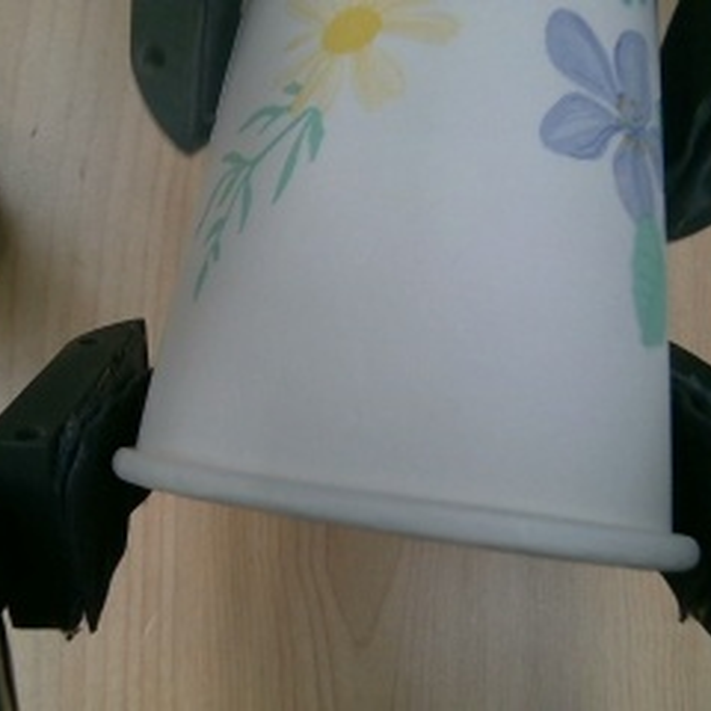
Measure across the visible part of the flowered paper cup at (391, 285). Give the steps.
Physical span: about 4.8 cm
Edge pixels: (185, 285), (665, 285)
Apparent span = 665 - 185 = 480 px
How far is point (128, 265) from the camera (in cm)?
17.9
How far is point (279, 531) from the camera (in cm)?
17.6
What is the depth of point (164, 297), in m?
0.180
